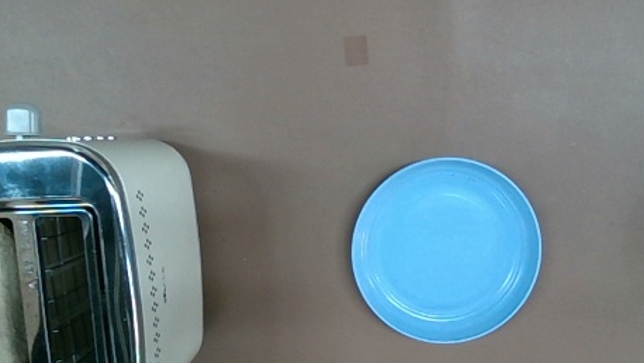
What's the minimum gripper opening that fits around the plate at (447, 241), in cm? 19.9 centimeters
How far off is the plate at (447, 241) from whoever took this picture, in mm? 584 millimeters
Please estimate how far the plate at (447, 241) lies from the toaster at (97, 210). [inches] 13.4 inches
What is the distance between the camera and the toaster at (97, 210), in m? 0.401 meters
